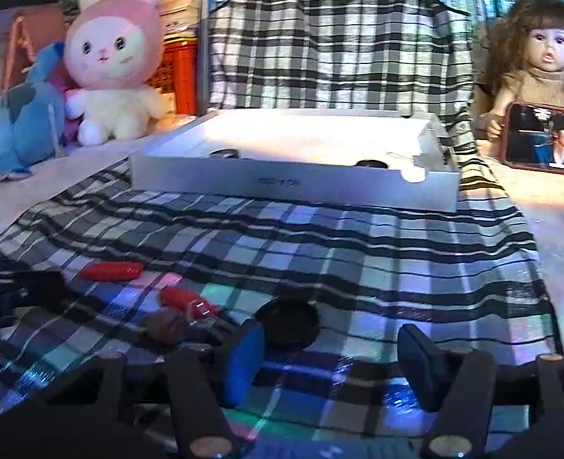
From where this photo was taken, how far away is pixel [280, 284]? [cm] 23.6
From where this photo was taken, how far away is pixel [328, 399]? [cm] 16.4
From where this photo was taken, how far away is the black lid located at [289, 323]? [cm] 19.8
